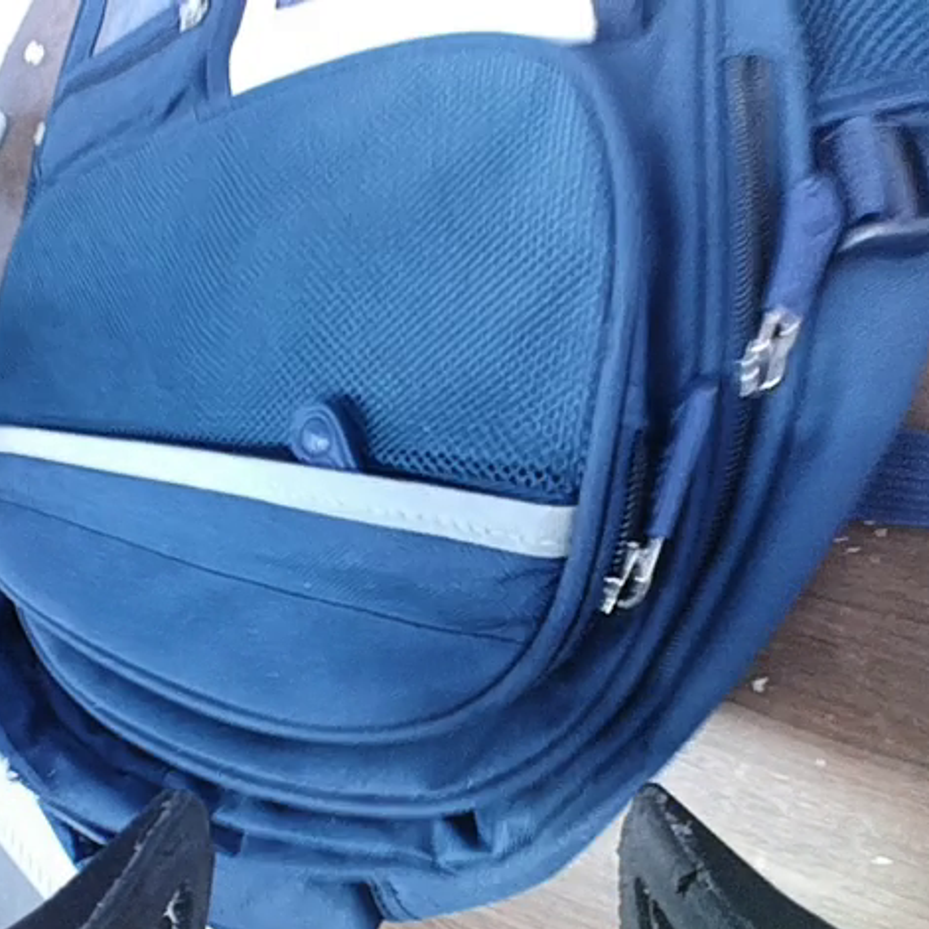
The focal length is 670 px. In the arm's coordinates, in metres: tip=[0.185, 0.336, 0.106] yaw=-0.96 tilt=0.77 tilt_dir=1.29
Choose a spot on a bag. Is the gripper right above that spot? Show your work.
Bag: at (454, 375)
Where the gripper would land: (521, 757)
Offset right in the image ≈ -0.002 m
Offset up in the image ≈ 0.076 m
Image right, in the arm's axes = (cos(yaw), sin(yaw)) = (cos(-0.96), sin(-0.96)) = (0.574, -0.819)
Image up, in the arm's axes = (-sin(yaw), cos(yaw)) = (0.819, 0.574)
Move = offset right · image right + offset up · image up = -0.002 · (0.574, -0.819) + 0.076 · (0.819, 0.574) = (0.061, 0.045) m
New position = tip + move = (0.185, 0.336) + (0.061, 0.045) = (0.246, 0.381) m
Length of the move = √(0.061² + 0.045²) = 0.076 m
Lined up (within 0.02 m)? 0.076 ≥ 0.02, so no
